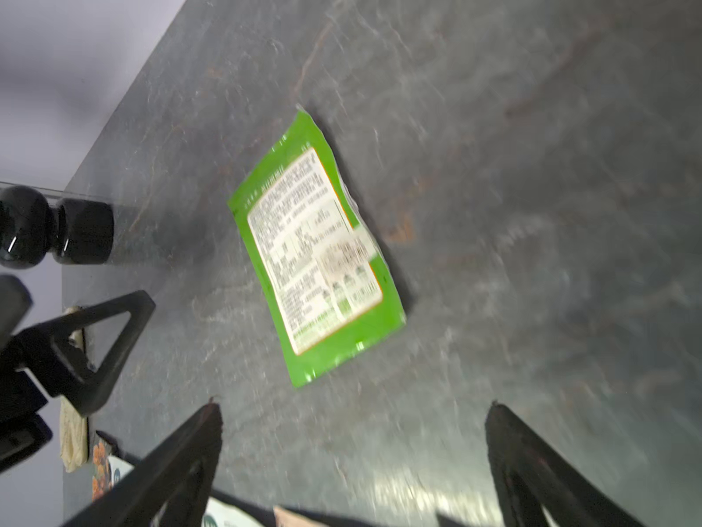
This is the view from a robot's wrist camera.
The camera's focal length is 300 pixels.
From where the picture was taken, pixel (206, 150) is about 27.9 centimeters away.
Relative to the camera, pixel (672, 376) sits at a depth of 9.8 centimeters.
Pixel (138, 267) has a depth from the camera of 37.2 centimeters.
The scene depth at pixel (399, 43) is 15.9 centimeters.
The picture puts pixel (687, 51) at a depth of 9.6 centimeters.
